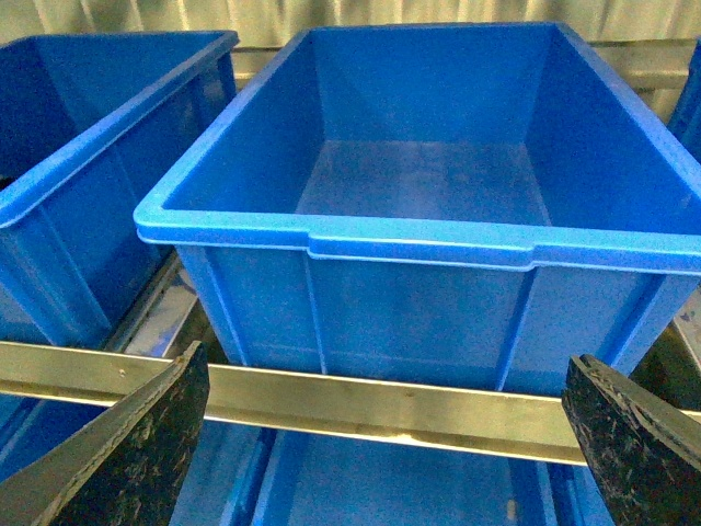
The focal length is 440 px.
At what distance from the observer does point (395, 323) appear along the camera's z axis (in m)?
0.29

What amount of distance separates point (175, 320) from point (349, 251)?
238mm

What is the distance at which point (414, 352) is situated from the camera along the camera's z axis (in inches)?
12.39

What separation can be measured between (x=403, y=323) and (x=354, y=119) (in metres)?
0.48

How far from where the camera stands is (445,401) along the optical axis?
1.050 feet

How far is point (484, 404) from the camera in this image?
1.031 feet

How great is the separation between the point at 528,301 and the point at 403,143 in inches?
19.64

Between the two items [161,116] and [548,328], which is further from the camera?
[161,116]

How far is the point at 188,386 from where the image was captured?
0.287 feet

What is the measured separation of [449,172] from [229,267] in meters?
0.43

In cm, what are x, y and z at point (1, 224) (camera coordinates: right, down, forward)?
(-23.4, -3.0, 28.9)

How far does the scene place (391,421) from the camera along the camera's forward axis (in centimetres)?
35.1

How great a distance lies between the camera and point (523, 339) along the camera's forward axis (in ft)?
0.93

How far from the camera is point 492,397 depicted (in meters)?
0.31

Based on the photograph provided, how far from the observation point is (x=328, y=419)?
361 mm

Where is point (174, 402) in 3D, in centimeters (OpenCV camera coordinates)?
(-3.3, 2.5, 8.2)

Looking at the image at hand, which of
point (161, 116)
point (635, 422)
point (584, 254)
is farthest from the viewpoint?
point (161, 116)

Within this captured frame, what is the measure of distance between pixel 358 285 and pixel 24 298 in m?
0.26

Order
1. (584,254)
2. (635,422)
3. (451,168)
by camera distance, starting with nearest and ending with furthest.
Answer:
1. (635,422)
2. (584,254)
3. (451,168)

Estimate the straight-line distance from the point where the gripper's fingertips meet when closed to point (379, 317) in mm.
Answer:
192

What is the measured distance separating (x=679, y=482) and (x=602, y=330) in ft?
0.74

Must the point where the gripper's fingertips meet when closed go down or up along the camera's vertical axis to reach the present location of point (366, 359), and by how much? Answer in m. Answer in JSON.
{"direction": "down", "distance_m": 0.047}

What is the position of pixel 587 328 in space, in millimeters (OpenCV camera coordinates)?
(147, 37, 270)

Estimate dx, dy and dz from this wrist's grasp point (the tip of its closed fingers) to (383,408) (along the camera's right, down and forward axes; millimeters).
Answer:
(18, 87, 239)

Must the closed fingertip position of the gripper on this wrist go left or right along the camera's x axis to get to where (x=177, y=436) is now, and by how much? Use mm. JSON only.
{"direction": "left", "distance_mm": 42}

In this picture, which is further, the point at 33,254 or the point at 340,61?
the point at 340,61

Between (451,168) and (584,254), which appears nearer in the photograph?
(584,254)
